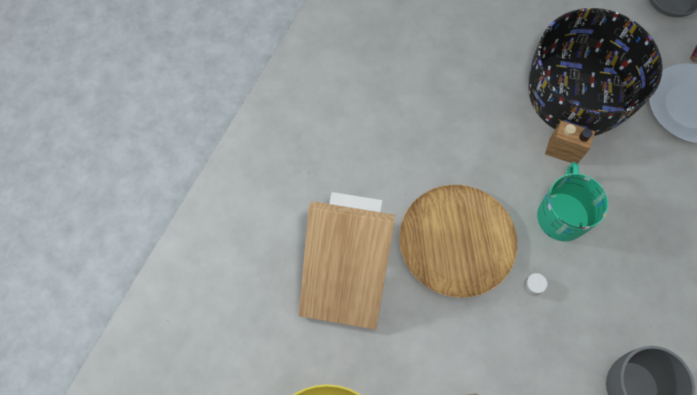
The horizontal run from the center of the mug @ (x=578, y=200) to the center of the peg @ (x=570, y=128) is 13.4 cm.
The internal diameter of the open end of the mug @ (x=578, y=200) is 9.3 cm.
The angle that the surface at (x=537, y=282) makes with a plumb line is 90 deg.
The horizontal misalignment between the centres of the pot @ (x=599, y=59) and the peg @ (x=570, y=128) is 12.8 cm.
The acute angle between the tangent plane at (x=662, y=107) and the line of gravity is 68 deg.
